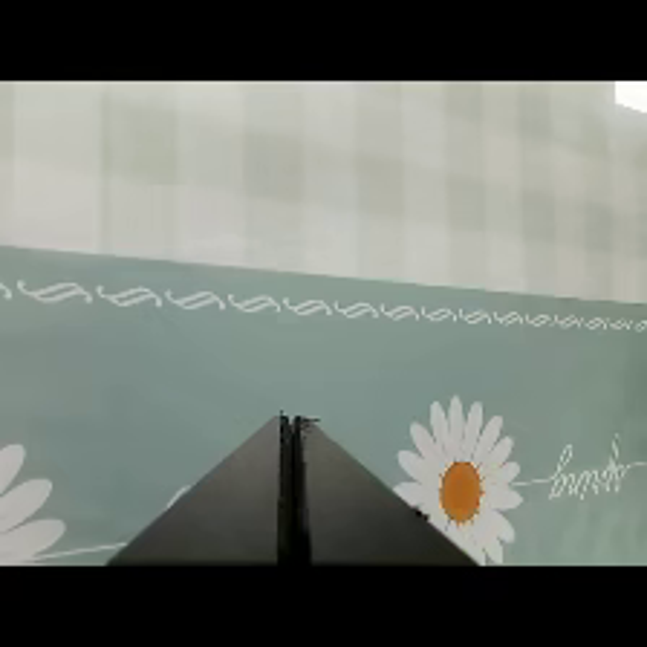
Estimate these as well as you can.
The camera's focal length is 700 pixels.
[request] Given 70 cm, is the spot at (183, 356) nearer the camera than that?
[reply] Yep
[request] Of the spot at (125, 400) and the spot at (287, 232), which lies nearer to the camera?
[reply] The spot at (125, 400)
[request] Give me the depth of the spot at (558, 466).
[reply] 51.0 cm
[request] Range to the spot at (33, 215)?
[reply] 30.6 cm
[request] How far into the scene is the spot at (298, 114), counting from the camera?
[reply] 39.3 cm
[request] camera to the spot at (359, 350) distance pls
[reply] 40.9 cm
